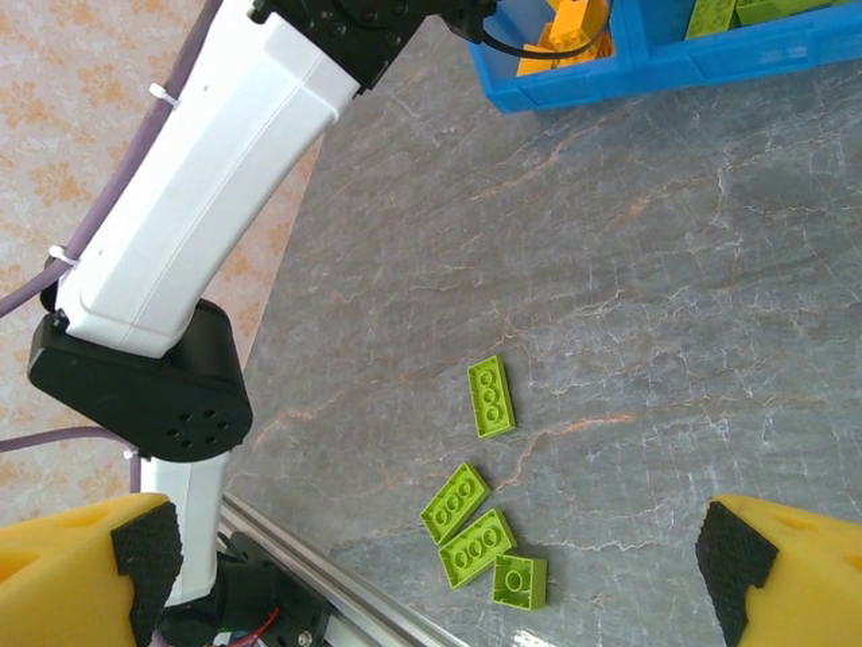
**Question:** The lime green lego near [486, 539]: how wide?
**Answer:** 3.1 centimeters

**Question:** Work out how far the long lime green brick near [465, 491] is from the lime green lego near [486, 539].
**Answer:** 4.3 centimeters

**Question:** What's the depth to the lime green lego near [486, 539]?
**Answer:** 40.2 centimeters

